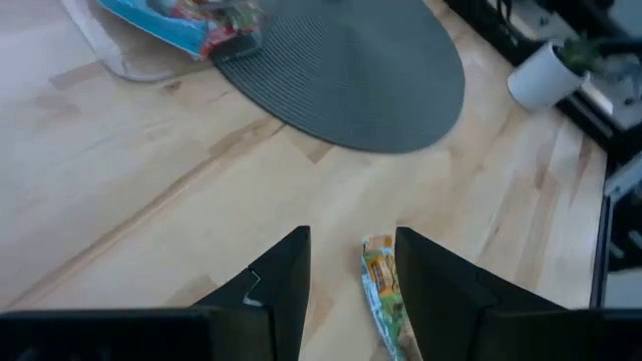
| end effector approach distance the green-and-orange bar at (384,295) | 10.7 cm |
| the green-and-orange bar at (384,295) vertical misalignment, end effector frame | 10.9 cm down |
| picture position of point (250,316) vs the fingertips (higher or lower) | lower |
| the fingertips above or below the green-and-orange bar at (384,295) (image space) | above |
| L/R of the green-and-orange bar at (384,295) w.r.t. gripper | right |
